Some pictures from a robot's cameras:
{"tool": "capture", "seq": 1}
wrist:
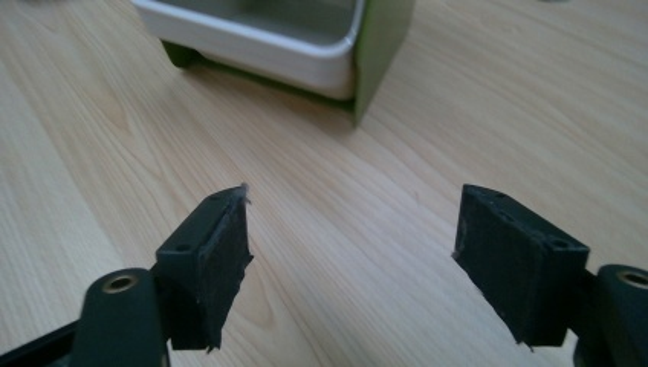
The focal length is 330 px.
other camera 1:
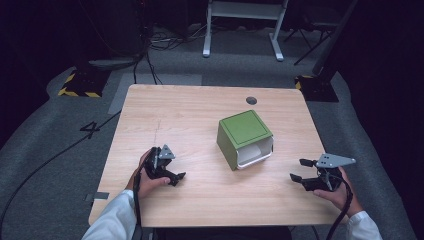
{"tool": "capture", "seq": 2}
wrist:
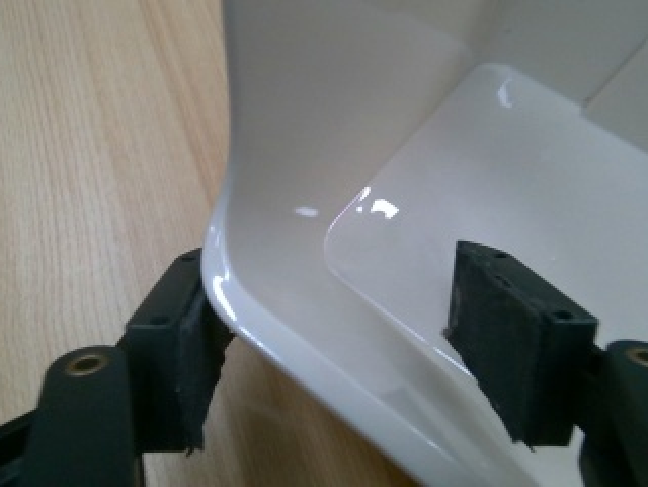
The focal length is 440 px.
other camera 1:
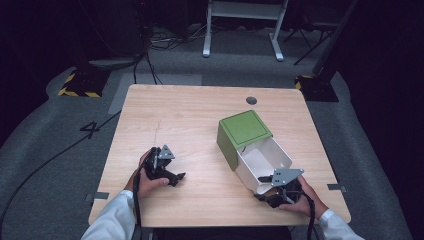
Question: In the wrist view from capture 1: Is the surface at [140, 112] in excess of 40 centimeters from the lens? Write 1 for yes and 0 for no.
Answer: 0

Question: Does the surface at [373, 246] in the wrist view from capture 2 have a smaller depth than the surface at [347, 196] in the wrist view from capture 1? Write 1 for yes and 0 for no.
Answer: 1

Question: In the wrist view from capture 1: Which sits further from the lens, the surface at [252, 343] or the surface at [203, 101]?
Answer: surface at [203, 101]

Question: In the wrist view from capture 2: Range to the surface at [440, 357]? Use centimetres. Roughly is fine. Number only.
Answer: 13

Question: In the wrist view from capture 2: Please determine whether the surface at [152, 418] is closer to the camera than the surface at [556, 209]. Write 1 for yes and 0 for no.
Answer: 1

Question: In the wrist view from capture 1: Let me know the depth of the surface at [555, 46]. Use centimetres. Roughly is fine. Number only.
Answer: 28

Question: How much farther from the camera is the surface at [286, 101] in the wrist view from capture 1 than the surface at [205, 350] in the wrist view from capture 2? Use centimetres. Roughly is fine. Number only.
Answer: 15

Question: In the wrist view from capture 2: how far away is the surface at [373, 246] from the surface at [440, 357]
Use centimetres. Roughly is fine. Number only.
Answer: 4

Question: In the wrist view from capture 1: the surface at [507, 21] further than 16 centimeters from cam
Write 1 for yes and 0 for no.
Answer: 1

